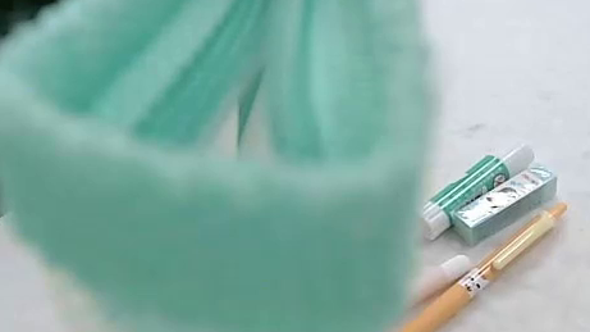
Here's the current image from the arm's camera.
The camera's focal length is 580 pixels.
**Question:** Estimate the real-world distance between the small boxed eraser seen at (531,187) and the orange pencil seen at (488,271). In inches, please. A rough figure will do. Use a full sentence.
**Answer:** The distance separating the small boxed eraser seen at (531,187) and the orange pencil seen at (488,271) is roughly 2 inches.

